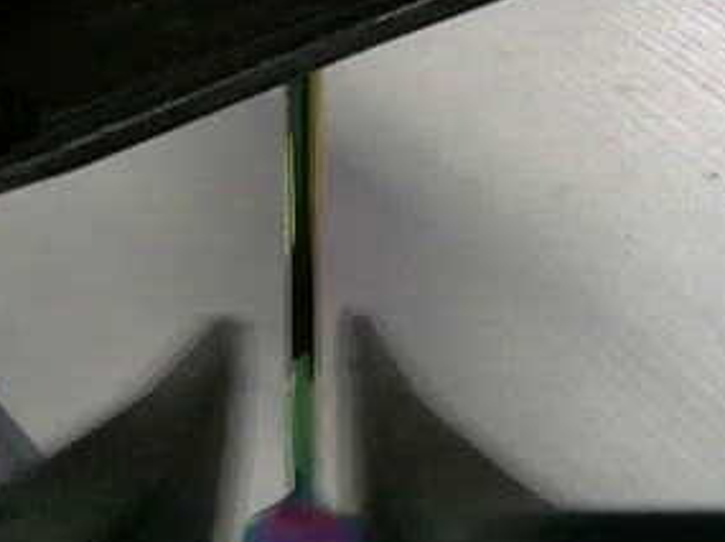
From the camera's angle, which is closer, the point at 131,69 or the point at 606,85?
the point at 131,69

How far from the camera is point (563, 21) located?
0.324m

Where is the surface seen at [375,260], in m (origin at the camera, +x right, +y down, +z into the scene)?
(0.004, -0.004, 0.345)

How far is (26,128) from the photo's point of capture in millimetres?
119

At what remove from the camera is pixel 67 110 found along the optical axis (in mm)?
120

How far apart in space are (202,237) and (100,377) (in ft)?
0.226

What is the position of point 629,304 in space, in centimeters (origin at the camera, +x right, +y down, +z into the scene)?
(8.4, 1.0, 31.6)

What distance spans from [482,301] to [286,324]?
7.1cm

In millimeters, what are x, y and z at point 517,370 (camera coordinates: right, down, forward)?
(50, 32, 327)

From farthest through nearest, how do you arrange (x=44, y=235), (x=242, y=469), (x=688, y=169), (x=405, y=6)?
(x=44, y=235) > (x=242, y=469) > (x=688, y=169) > (x=405, y=6)

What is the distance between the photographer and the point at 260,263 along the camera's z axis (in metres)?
0.360

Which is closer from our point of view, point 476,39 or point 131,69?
point 131,69

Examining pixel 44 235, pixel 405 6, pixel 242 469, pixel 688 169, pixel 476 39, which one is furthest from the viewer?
pixel 44 235

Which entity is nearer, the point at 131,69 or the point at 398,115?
the point at 131,69

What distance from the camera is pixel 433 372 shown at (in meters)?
0.337

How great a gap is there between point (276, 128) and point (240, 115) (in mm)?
15

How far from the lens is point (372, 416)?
10.7 cm

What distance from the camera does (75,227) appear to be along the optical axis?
0.387 metres

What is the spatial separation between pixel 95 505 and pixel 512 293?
0.851 feet

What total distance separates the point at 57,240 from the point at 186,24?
11.38 inches

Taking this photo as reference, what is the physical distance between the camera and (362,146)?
0.347m

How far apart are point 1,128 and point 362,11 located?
0.046 m

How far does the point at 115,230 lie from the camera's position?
0.381 meters
